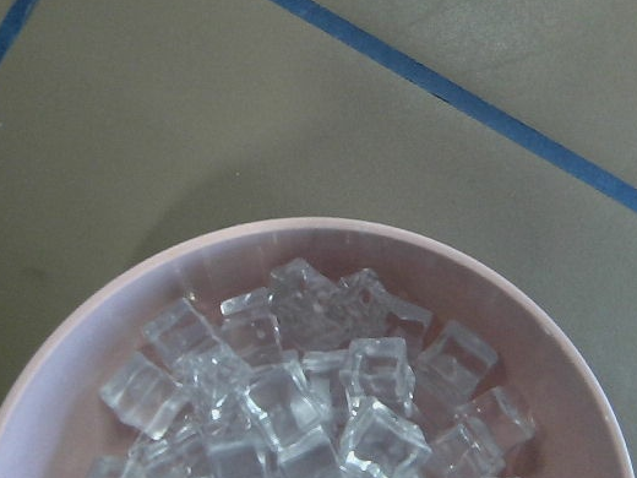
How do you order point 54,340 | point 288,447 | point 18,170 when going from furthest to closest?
point 18,170, point 288,447, point 54,340

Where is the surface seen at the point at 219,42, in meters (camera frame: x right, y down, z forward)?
(-0.047, -0.094, 0.273)

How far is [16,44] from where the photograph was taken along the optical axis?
0.268 m

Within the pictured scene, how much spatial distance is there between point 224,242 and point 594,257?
0.193 m

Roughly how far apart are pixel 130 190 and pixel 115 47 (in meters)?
0.069

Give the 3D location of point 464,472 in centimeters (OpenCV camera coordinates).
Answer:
(5.5, 8.7, 21.1)

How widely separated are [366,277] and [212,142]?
0.106 m

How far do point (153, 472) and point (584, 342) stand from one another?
8.01 inches

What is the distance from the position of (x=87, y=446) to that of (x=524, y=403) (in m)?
0.167

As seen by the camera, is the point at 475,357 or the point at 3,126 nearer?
the point at 475,357

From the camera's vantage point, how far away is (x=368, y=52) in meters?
0.275

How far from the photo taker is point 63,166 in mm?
267

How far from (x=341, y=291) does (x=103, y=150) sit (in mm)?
136

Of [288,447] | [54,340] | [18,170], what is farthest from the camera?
[18,170]

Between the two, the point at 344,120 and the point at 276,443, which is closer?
the point at 276,443

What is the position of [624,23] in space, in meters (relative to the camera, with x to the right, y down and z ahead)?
(0.152, -0.107, 0.281)

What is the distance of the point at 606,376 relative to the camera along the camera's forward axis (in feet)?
0.893

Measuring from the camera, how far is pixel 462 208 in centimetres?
27.3

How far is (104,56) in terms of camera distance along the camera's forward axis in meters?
0.270

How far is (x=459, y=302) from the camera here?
0.657 feet

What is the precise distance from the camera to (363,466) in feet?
0.667

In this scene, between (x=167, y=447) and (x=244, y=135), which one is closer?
(x=167, y=447)

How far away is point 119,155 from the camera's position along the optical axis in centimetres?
26.8
